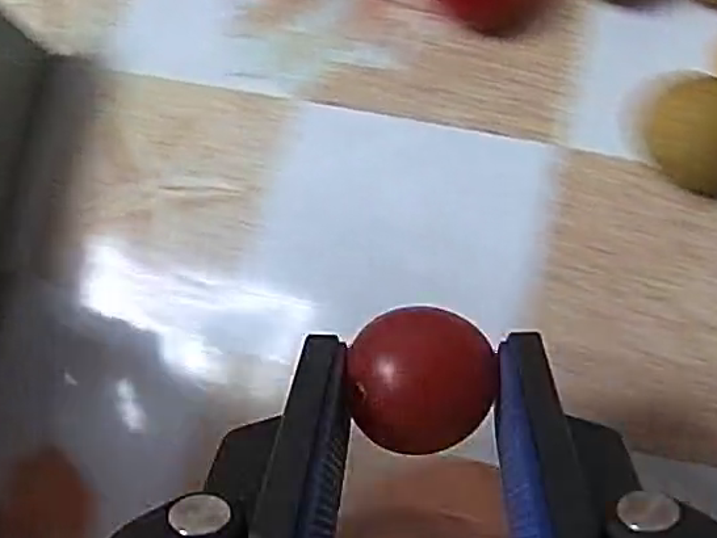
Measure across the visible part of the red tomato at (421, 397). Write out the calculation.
Real size ≈ 2.2 cm
Edges: (421, 306), (421, 455)
Apparent size = 455 - 306 = 149 px
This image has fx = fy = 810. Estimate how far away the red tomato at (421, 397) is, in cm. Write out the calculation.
Depth = focal length · real size / apparent size = 810 · 2.2 / 149 = 12.0 cm
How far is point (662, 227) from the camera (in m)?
0.17
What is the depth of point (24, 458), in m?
0.18
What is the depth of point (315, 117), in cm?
20.1
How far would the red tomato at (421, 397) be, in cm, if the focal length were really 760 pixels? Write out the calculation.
Depth = focal length · real size / apparent size = 760 · 2.2 / 149 = 11.2 cm
